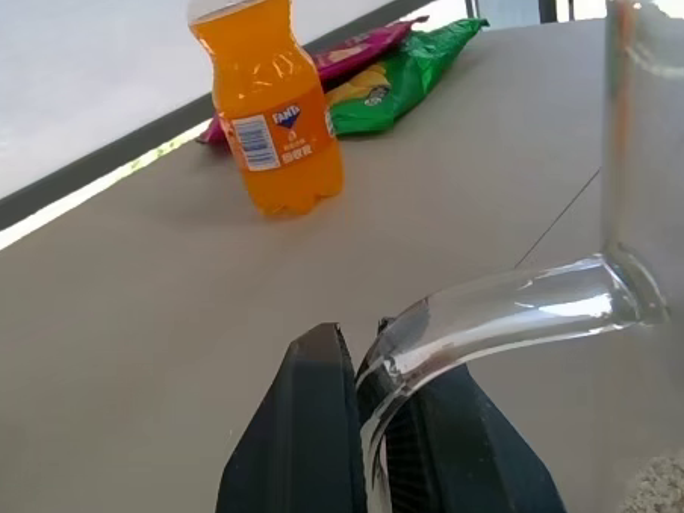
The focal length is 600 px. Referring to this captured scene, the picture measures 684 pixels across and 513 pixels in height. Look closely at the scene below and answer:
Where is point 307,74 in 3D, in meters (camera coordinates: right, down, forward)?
(-0.021, -0.110, 0.366)

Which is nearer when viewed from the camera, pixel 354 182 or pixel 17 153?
pixel 354 182

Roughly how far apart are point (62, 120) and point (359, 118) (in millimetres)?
383

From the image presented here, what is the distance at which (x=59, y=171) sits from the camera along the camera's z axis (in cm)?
67.4

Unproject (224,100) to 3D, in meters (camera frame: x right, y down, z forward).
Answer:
(-0.072, -0.095, 0.366)

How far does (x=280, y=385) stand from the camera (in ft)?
0.243

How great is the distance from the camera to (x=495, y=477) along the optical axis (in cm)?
6.4

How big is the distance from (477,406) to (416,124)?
42.7 centimetres

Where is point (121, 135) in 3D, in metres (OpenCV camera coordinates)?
(-0.275, -0.151, 0.731)

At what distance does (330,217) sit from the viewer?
383 mm

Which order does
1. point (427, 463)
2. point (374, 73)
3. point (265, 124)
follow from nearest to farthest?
1. point (427, 463)
2. point (265, 124)
3. point (374, 73)

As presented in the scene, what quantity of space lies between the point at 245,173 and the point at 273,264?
0.249 ft

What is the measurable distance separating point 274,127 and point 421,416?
315 mm

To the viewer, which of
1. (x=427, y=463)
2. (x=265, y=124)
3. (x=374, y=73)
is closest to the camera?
(x=427, y=463)

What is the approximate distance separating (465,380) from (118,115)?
2.410 ft

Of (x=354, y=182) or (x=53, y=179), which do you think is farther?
(x=53, y=179)

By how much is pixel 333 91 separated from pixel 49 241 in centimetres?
27.7

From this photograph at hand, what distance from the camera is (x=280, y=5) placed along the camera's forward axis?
349 mm

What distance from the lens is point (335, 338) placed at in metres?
0.080

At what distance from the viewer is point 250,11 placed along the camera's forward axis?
1.107 ft

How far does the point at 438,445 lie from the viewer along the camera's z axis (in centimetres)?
6.6

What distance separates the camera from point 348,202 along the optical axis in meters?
0.395
